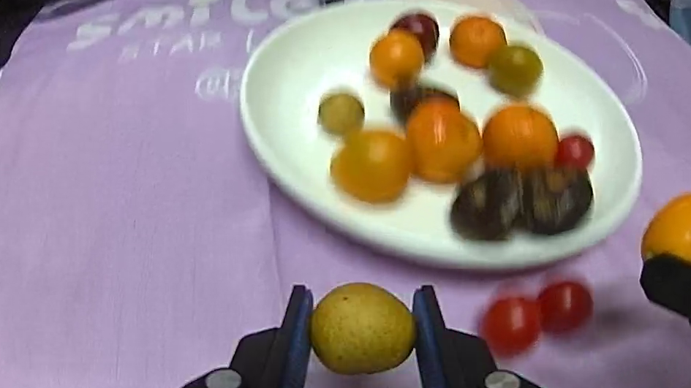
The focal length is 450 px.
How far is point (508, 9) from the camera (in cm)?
39.7
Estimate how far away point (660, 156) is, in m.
0.284
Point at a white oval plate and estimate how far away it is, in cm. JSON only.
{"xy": [317, 54], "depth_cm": 31.1}
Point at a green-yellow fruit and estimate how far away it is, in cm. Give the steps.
Location: (362, 331)
Endpoints: (358, 282), (366, 373)
Apparent size = √((366 − 358)² + (373 − 282)²) = 91 px
Physical size ≈ 2.3 cm
Distance = focal length × physical size / apparent size = 450 × 2.3 / 91 = 11.4 cm
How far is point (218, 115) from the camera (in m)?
0.276
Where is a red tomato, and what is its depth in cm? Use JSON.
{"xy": [565, 305], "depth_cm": 18.2}
